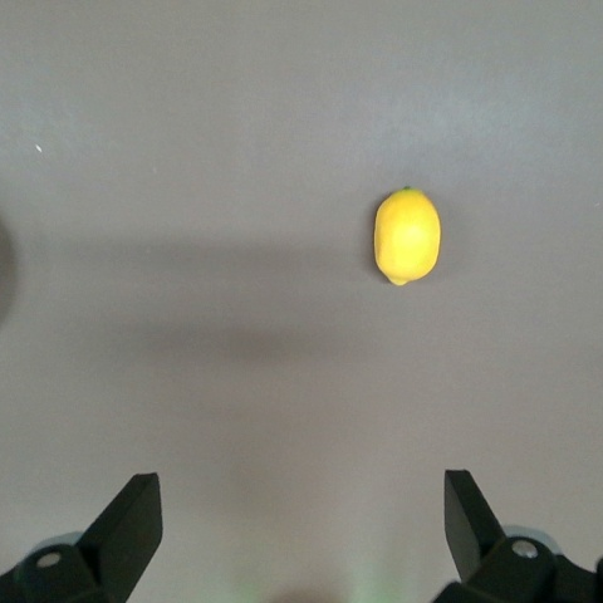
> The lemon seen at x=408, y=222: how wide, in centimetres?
5.9 cm.
